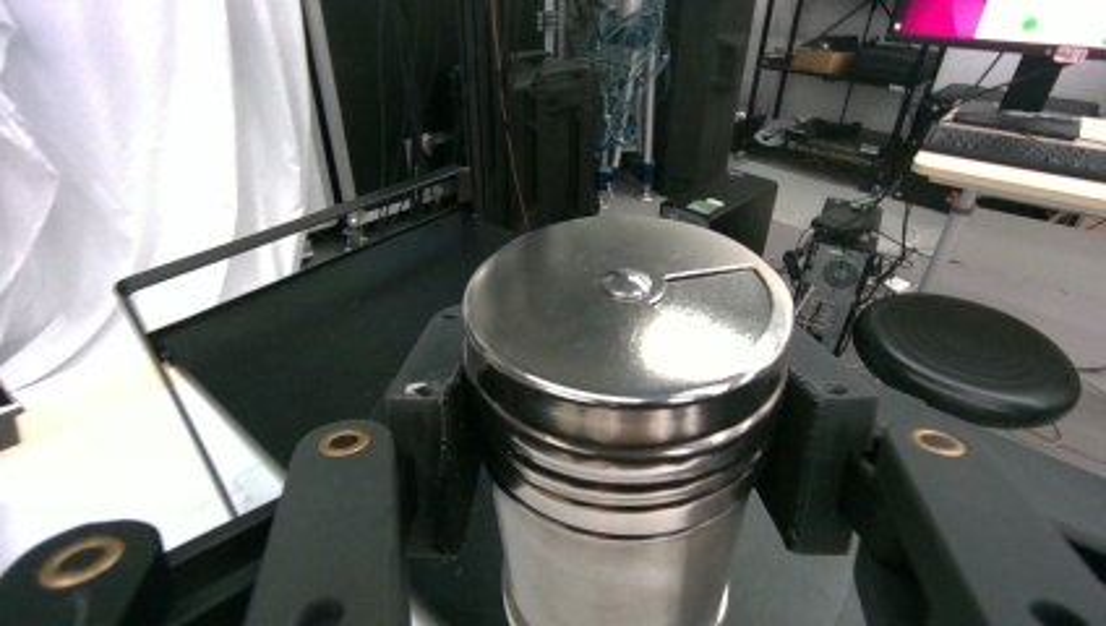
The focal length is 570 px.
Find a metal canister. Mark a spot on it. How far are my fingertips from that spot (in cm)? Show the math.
Where the fingertips would meet: at (597, 344), depth ≈ 11.2 cm
Metal canister: at (627, 311), depth ≈ 6.9 cm
Ahead = object depth − fingertip depth = 6.9 − 11.2 = -4.3 cm
Right of the fingertips ≈ 0.0 cm
Down from the fingertips ≈ -0.7 cm
Distance = √(ahead² + right² + down²) = √((-4.3)² + 0.0² + (-0.7)²) = 4.4 cm
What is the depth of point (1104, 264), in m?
1.256
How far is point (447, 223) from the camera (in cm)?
38.9
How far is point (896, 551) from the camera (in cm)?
6.3
